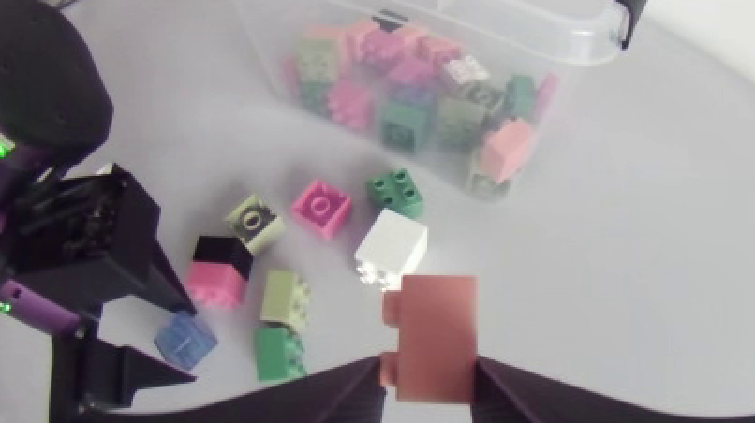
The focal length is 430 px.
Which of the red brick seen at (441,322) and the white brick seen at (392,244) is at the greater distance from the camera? The white brick.
